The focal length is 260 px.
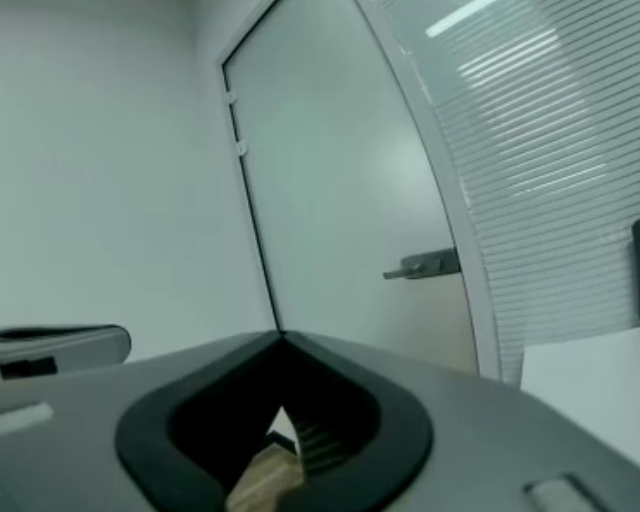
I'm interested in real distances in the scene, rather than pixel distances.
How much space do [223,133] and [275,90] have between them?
0.428m

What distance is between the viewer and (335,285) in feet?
3.227

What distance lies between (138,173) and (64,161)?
37.1 centimetres

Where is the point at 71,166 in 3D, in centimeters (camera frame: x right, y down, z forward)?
(-113.9, -37.0, 82.7)

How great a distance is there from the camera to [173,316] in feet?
3.605

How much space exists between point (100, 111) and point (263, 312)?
4.470 feet

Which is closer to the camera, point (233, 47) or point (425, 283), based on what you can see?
point (425, 283)

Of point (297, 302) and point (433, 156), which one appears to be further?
point (297, 302)

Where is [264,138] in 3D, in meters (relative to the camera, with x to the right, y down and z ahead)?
(-0.250, -0.541, 1.101)

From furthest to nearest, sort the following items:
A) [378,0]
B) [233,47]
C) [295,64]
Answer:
[233,47] → [295,64] → [378,0]

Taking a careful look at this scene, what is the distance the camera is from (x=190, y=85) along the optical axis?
131.2 centimetres

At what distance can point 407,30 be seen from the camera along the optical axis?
1.955 feet

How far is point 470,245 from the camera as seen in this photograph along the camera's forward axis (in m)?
0.643

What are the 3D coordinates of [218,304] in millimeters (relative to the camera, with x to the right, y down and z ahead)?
(-504, 256, 1258)

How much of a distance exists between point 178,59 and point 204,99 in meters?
0.384

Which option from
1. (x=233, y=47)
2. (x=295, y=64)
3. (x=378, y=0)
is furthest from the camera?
(x=233, y=47)

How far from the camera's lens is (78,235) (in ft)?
2.773

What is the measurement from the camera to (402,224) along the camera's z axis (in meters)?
0.781

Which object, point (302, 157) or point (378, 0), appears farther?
point (302, 157)

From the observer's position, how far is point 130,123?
1034mm

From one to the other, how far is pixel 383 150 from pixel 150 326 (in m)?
1.185

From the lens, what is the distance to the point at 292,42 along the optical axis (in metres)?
0.891

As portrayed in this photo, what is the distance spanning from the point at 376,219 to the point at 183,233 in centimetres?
93.4
